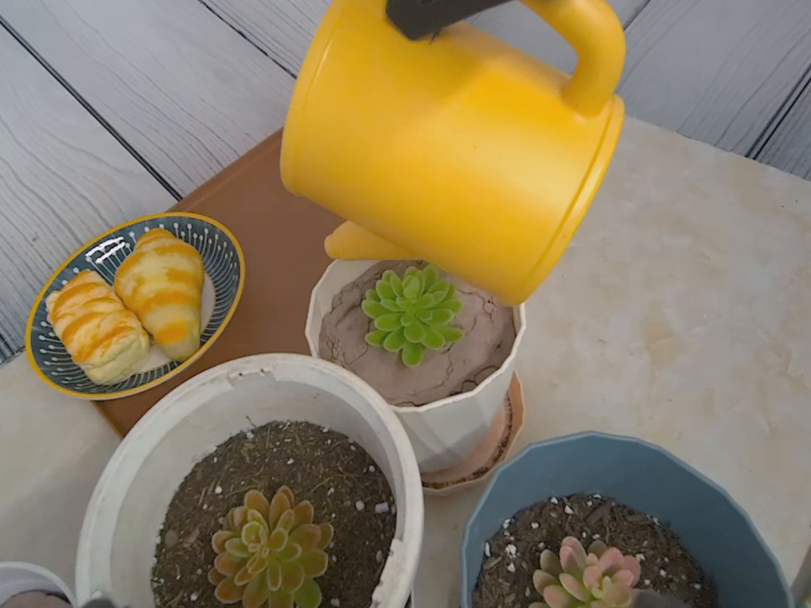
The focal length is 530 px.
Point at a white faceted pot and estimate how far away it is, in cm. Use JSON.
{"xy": [460, 424], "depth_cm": 31.8}
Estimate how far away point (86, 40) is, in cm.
49.5
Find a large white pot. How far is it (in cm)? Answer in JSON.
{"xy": [112, 531], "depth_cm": 26.4}
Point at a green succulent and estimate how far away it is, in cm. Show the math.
Pixel: (411, 313)
Edges: (370, 322), (461, 309)
Size in the image = sqrt((461 - 370)**2 + (322 - 309)**2) = 92 px
Real size ~ 5.6 cm
Distance from the camera = focal length * real size / size in the image = 530 * 5.6 / 92 = 32.3 cm
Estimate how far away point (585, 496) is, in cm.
30.1
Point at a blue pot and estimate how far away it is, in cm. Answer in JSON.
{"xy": [656, 465], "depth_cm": 26.8}
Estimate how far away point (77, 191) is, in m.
0.51
